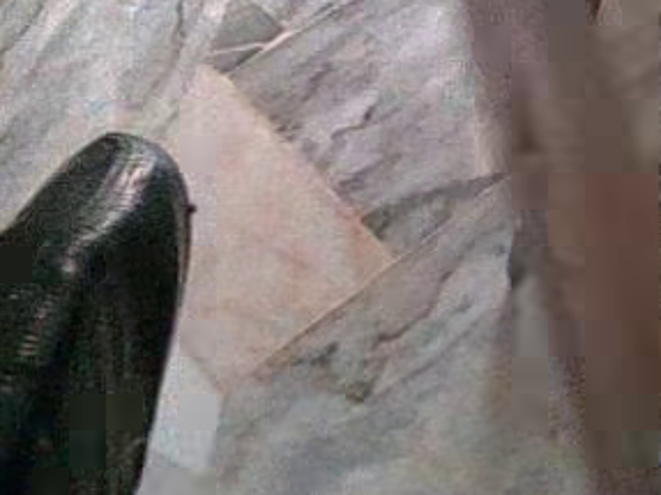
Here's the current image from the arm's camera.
Query: Tell me if pixel (54, 61) is nearer to the camera than 75 centimetres. True or false?
Result: False.
Query: Tell me if pixel (289, 295) is nearer to the camera than 40 centimetres. True or false?
Result: False.
Query: Tell me if pixel (8, 238) is nearer to the camera than 4 centimetres. True or false?
Result: False.
Query: Tell me if pixel (17, 81) is nearer to the camera than 200 centimetres. True or false?
Result: True.
Query: Tell me if pixel (443, 210) is nearer to the camera than 200 centimetres. True or false?
Result: True.
Query: Tell me if pixel (365, 63) is nearer to the camera than 200 centimetres. True or false?
Result: True.
